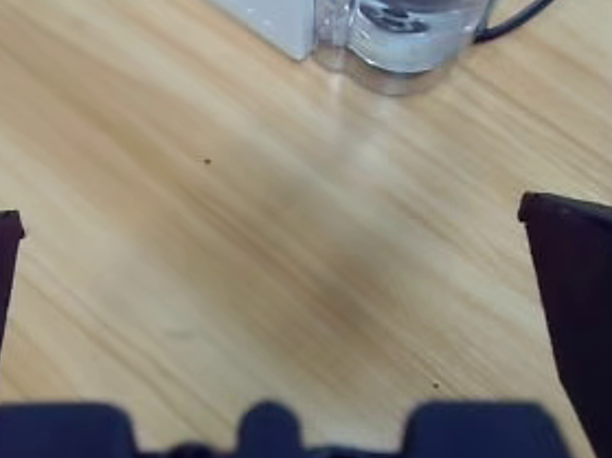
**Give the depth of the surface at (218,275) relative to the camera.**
32.2 cm

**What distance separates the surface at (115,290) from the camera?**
31.9 cm

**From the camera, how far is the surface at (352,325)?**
31.6 cm

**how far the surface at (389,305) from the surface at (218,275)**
8.5 cm

